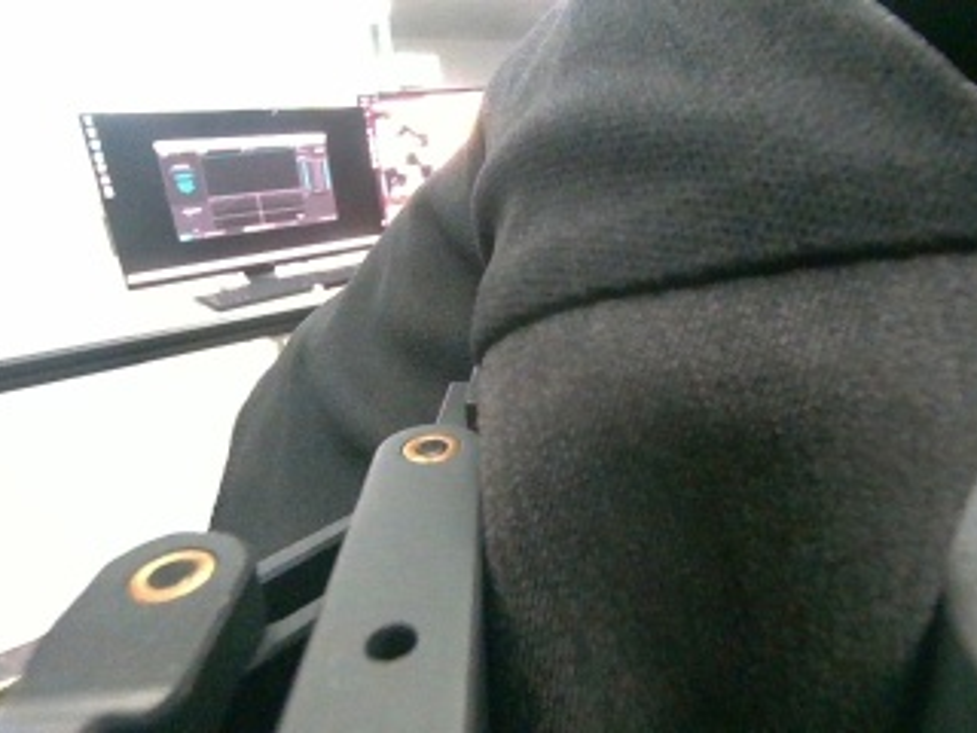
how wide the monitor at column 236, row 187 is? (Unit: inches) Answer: 14.4 in.
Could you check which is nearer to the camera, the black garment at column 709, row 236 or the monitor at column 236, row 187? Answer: The black garment.
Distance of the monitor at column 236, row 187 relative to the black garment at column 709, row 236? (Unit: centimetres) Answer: 179.9 cm.
